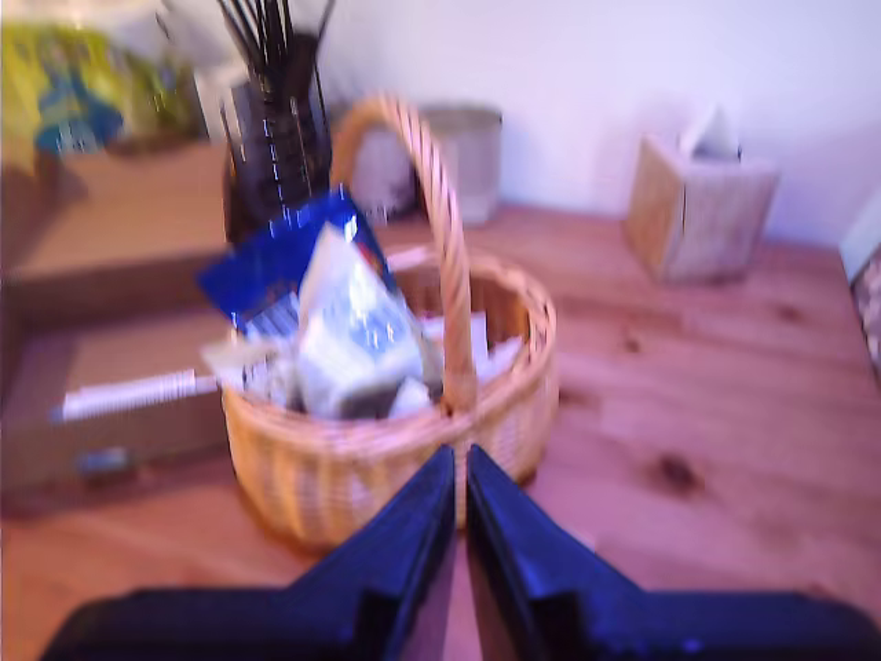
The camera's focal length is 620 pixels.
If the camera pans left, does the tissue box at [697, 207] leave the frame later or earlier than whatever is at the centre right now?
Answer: Earlier.
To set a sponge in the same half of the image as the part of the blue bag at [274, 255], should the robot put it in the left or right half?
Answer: Left.
